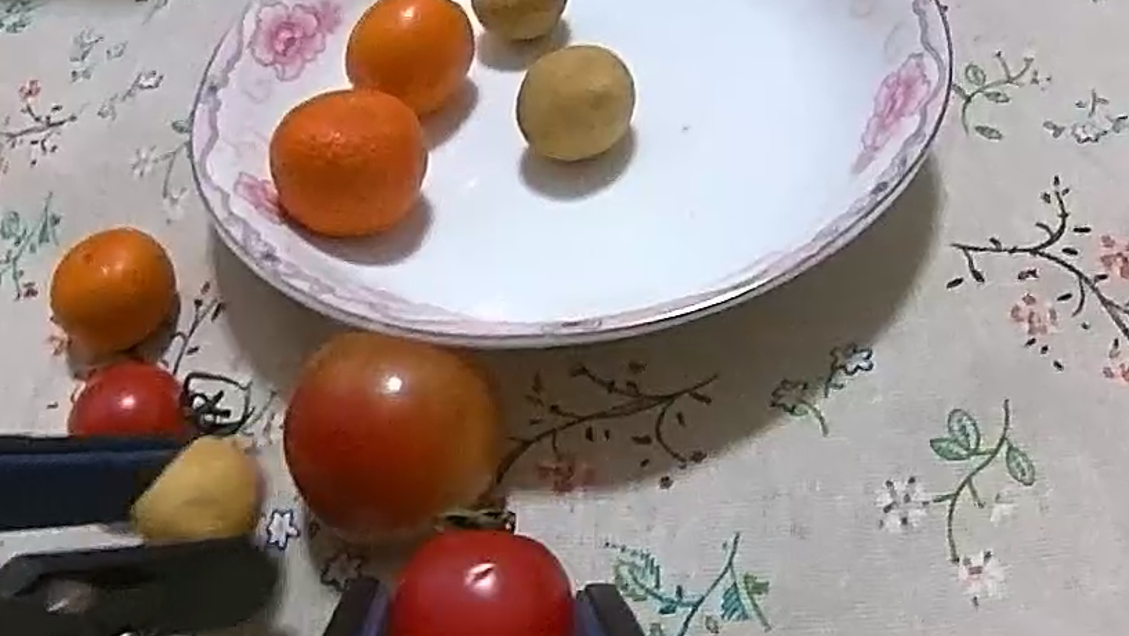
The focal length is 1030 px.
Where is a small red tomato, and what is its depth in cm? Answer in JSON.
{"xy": [484, 602], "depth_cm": 14.4}
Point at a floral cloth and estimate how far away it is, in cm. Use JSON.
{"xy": [1099, 433], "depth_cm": 18.8}
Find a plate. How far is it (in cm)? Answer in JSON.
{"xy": [777, 28], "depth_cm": 25.7}
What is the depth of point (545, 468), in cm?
21.2
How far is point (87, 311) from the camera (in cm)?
24.1
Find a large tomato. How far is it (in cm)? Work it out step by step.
Position in the image: (393, 440)
Edges: (285, 423), (499, 459)
Size in pixels = sqrt((499 - 285)**2 + (459 - 423)**2) = 217 px
Actual size ~ 4.1 cm
Depth = focal length * actual size / size in pixels = 1030 * 4.1 / 217 = 19.5 cm
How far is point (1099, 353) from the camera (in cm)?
19.7
